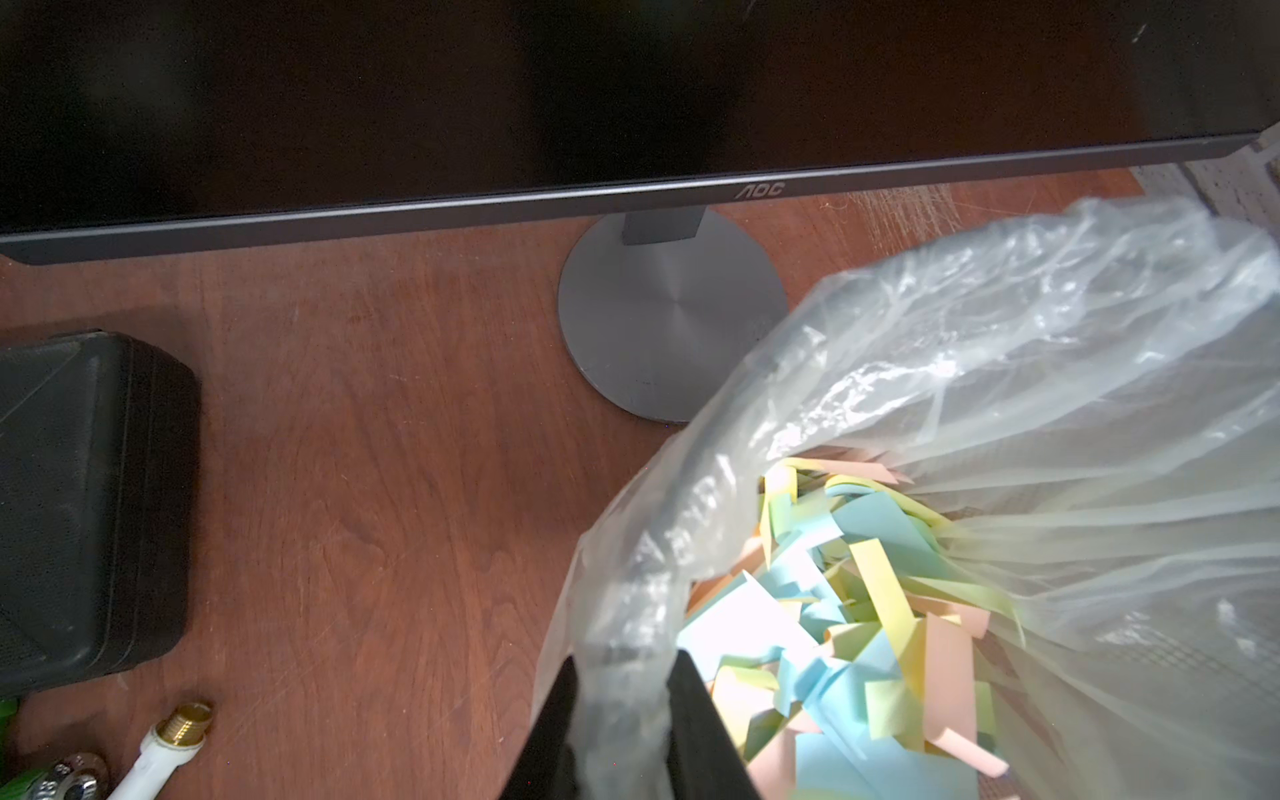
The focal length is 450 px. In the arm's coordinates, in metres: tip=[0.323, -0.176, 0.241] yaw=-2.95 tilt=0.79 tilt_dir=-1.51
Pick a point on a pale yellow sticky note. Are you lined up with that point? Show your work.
Pale yellow sticky note: at (895, 615)
Going straight down, the gripper lands at: (632, 659)
Gap right in the picture ≈ 0.114 m
Gap up in the picture ≈ -0.002 m
Picture right, in the arm's axes = (cos(yaw), sin(yaw)) = (cos(-2.95), sin(-2.95)) = (-0.982, -0.190)
Picture up, in the arm's axes = (-sin(yaw), cos(yaw)) = (0.190, -0.982)
Move = gap right × picture right + gap up × picture up = 0.114 × (-0.982, -0.190) + (-0.002) × (0.190, -0.982) = (-0.112, -0.020) m
New position = tip + move = (0.323, -0.176) + (-0.112, -0.020) = (0.211, -0.196) m
Length of the move = √((-0.112)² + (-0.020)²) = 0.114 m
Lined up (within 0.02 m)? 0.114 ≥ 0.02, so no
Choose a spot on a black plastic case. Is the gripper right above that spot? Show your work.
Black plastic case: at (100, 401)
Going straight down, the gripper lands at: (632, 659)
Gap right in the picture ≈ -0.279 m
Gap up in the picture ≈ 0.100 m
Picture right, in the arm's axes = (cos(yaw), sin(yaw)) = (cos(-2.95), sin(-2.95)) = (-0.982, -0.190)
Picture up, in the arm's axes = (-sin(yaw), cos(yaw)) = (0.190, -0.982)
Move = gap right × picture right + gap up × picture up = -0.279 × (-0.982, -0.190) + 0.100 × (0.190, -0.982) = (0.293, -0.045) m
New position = tip + move = (0.323, -0.176) + (0.293, -0.045) = (0.616, -0.221) m
Length of the move = √(0.293² + (-0.045)²) = 0.296 m
Lined up (within 0.02 m)? 0.296 ≥ 0.02, so no
